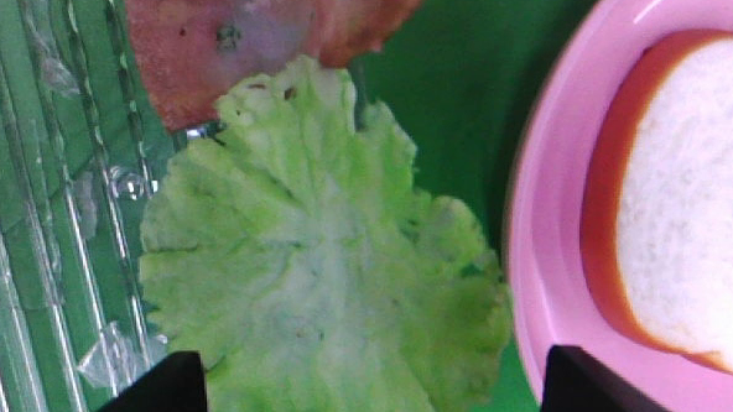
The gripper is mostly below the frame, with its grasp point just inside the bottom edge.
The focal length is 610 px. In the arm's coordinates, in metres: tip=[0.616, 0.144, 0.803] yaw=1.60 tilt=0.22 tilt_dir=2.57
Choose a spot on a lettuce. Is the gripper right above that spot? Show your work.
Lettuce: pixel (315, 334)
Going straight down, the gripper lands at: (356, 343)
Error right in the picture: about -0.009 m
Error up in the picture: about -0.004 m
Picture right, in the arm's axes = (cos(yaw), sin(yaw)) = (cos(1.60), sin(1.60)) = (-0.029, 1.000)
Picture up, in the arm's axes = (-sin(yaw), cos(yaw)) = (-1.000, -0.029)
Move = error right * picture right + error up * picture up = -0.009 * (-0.029, 1.000) + (-0.004) * (-1.000, -0.029) = (0.004, -0.009) m
Goal = tip + move = (0.616, 0.144) + (0.004, -0.009) = (0.620, 0.135) m
Distance to move = sqrt(0.004^2 + (-0.009)^2) = 0.010 m
Lined up (within 0.02 m)? 0.010 < 0.02, so yes
